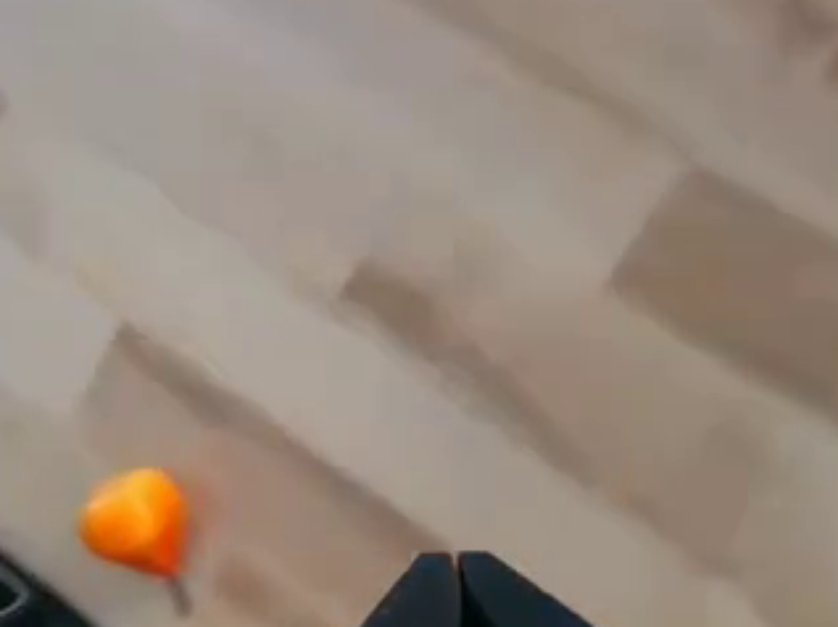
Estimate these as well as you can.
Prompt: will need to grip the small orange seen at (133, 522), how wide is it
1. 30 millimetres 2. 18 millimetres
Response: 1

